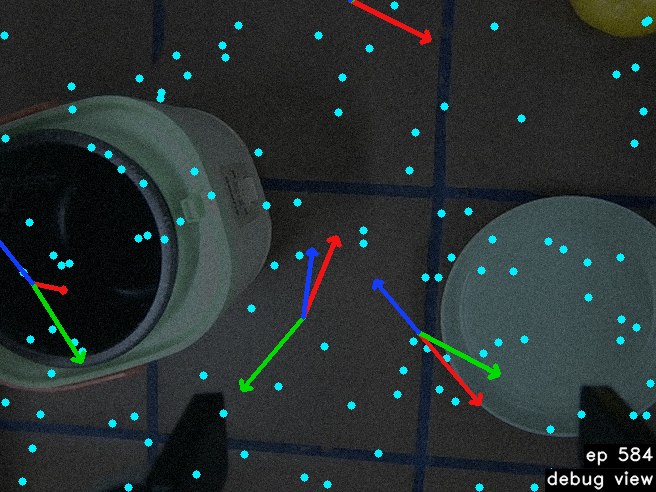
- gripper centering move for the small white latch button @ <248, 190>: 9.1 cm to the left; 3.4 cm up
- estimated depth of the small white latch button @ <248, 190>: 42.3 cm
